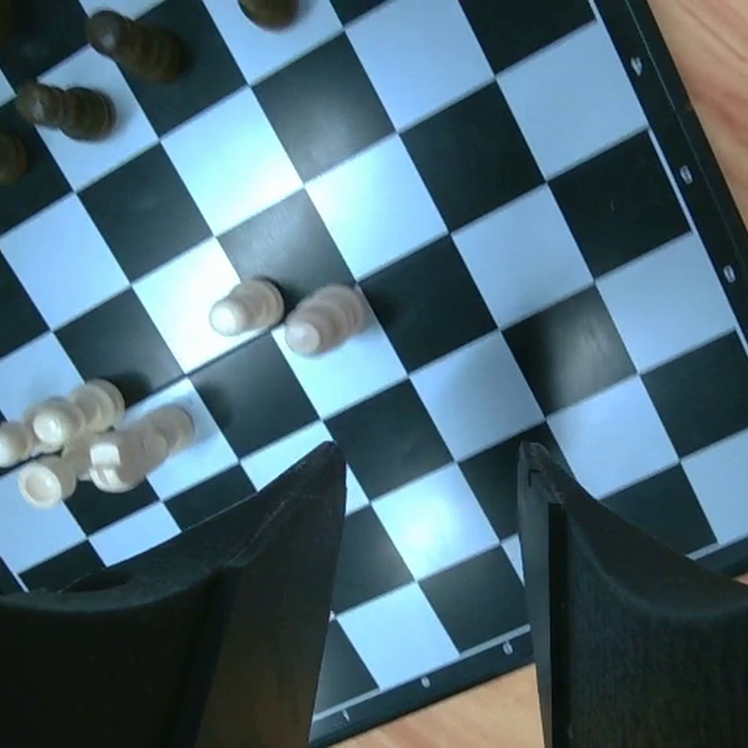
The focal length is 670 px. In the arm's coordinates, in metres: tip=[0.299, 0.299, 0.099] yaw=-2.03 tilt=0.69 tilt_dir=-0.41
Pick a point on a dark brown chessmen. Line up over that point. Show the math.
Dark brown chessmen: at (75, 109)
Where the gripper would land: (446, 397)
Error right in the image: about -0.099 m
Error up in the image: about 0.083 m
Image right, in the arm's axes = (cos(yaw), sin(yaw)) = (cos(-2.03), sin(-2.03)) = (-0.443, -0.896)
Image up, in the arm's axes = (-sin(yaw), cos(yaw)) = (0.896, -0.443)
Move = error right * image right + error up * image up = -0.099 * (-0.443, -0.896) + 0.083 * (0.896, -0.443) = (0.118, 0.052) m
Goal = tip + move = (0.299, 0.299) + (0.118, 0.052) = (0.417, 0.351) m
Distance to move = sqrt(0.118^2 + 0.052^2) = 0.129 m
Already lined up (within 0.02 m)? 0.129 >= 0.02, so no
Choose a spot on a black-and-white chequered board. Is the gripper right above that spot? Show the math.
Black-and-white chequered board: at (441, 151)
Where the gripper would land: (446, 397)
Error right in the image: about -0.001 m
Error up in the image: about 0.074 m
Image right, in the arm's axes = (cos(yaw), sin(yaw)) = (cos(-2.03), sin(-2.03)) = (-0.443, -0.896)
Image up, in the arm's axes = (-sin(yaw), cos(yaw)) = (0.896, -0.443)
Move = error right * image right + error up * image up = -0.001 * (-0.443, -0.896) + 0.074 * (0.896, -0.443) = (0.067, -0.032) m
Goal = tip + move = (0.299, 0.299) + (0.067, -0.032) = (0.366, 0.267) m
Distance to move = sqrt(0.067^2 + (-0.032)^2) = 0.074 m
Lined up (within 0.02 m)? 0.074 >= 0.02, so no
